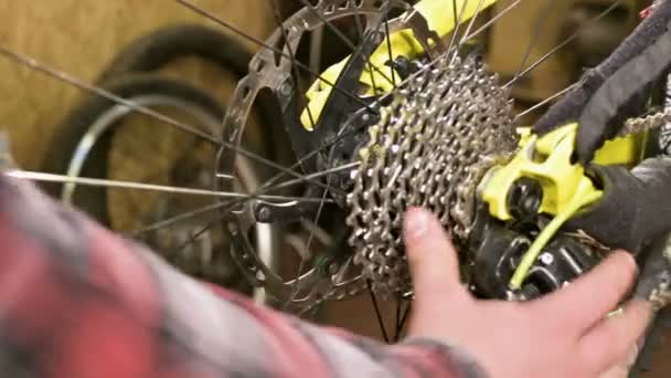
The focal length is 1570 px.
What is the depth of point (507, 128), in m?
0.972
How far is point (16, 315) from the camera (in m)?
0.592
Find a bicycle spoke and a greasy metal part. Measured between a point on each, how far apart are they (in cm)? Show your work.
Bicycle spoke: pixel (146, 186), depth ≈ 88.9 cm
Greasy metal part: pixel (427, 161), depth ≈ 90.5 cm
Difference in the image plane ≈ 16.1 cm
Depth difference = 90.5 - 88.9 = 1.6 cm
Distance = √(difference in the image plane² + depth difference²) = √(16.1² + 1.6²) = 16.2 cm
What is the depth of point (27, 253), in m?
0.601
